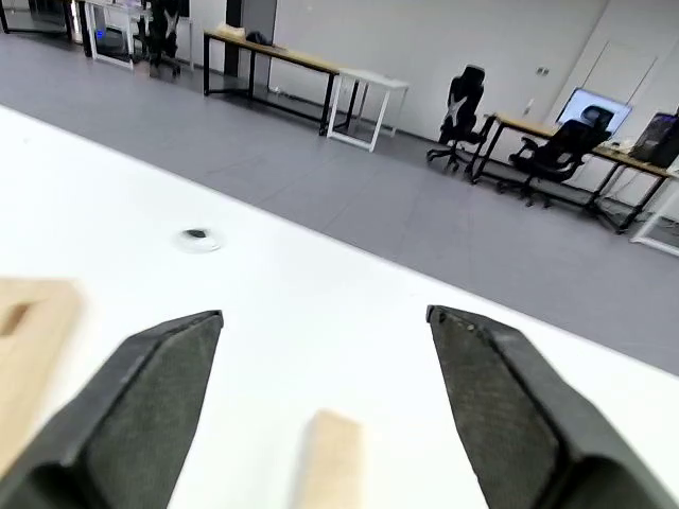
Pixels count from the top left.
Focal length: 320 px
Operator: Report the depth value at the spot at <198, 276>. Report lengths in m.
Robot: Around 0.335m.
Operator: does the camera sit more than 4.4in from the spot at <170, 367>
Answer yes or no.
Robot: No.
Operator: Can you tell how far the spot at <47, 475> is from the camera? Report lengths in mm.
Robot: Around 46mm.
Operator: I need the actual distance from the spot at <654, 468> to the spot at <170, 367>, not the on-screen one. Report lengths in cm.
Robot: Around 37.2cm.
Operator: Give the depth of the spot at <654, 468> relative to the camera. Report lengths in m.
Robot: Around 0.254m.
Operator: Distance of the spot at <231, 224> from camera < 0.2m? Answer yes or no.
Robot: No.
